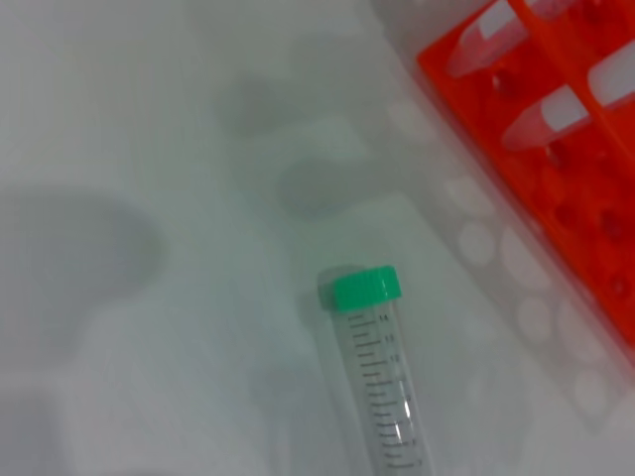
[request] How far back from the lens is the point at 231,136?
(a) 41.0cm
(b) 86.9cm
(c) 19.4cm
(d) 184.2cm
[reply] (c)
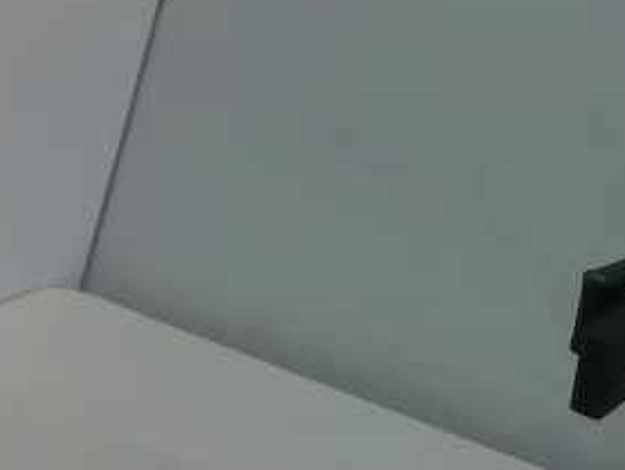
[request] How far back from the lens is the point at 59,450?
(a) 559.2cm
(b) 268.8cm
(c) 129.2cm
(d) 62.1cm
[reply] (d)
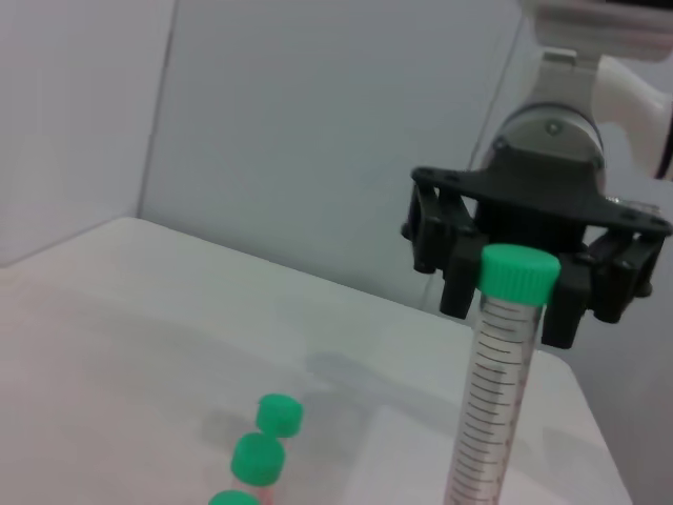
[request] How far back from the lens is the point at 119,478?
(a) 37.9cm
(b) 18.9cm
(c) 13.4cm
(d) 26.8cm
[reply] (a)
